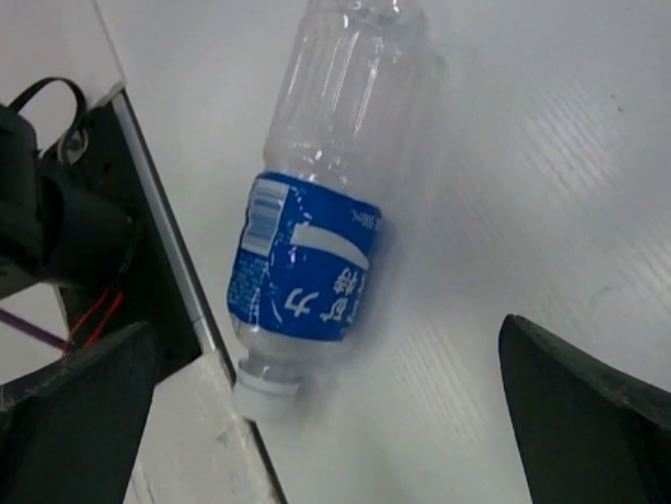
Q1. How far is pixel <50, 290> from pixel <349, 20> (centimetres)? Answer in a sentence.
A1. The Euclidean distance from pixel <50, 290> to pixel <349, 20> measures 29.0 centimetres.

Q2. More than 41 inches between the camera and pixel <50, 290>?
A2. Nope.

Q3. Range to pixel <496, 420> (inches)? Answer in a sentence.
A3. Pixel <496, 420> is at a depth of 10.5 inches.

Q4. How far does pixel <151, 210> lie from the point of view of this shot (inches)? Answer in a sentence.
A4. The distance from the camera to pixel <151, 210> is 15.1 inches.

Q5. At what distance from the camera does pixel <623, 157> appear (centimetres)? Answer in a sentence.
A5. Relative to the camera, pixel <623, 157> sits at a depth of 26.1 centimetres.

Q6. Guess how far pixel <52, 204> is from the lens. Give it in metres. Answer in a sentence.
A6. Pixel <52, 204> is at a depth of 0.317 metres.

